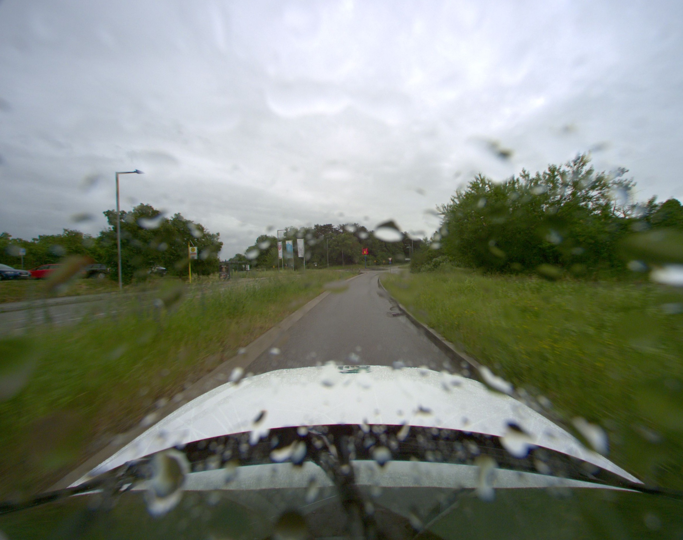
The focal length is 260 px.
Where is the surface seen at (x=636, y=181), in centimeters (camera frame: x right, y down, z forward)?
(1271, -376, 1119)

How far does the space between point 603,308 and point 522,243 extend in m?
10.2

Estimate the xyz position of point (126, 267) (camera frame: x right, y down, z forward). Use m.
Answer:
(-16.50, -0.08, 19.22)

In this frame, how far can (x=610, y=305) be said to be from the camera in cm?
446

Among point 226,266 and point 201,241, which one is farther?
point 226,266

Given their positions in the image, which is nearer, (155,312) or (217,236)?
(155,312)

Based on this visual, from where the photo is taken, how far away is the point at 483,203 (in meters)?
13.4

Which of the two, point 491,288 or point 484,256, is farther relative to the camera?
point 484,256

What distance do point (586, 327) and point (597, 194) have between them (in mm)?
11684

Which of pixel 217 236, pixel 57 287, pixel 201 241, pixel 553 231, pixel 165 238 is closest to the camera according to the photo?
pixel 553 231

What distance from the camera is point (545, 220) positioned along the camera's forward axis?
1169 cm

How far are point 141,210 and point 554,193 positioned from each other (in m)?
27.7

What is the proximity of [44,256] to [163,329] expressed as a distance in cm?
3747

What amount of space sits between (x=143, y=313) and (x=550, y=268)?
55.2 ft

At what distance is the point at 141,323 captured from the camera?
14.9 ft

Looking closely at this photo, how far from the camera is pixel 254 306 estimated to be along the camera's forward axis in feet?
23.6

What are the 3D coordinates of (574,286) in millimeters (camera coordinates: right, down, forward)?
(4969, 381, 5570)

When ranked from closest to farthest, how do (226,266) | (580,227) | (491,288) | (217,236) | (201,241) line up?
(491,288)
(580,227)
(201,241)
(217,236)
(226,266)

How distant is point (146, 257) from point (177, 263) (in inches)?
196

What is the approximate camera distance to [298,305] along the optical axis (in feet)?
30.3

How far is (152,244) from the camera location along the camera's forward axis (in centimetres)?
2041

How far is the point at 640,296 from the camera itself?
412 centimetres

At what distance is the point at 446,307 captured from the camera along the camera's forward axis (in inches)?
279
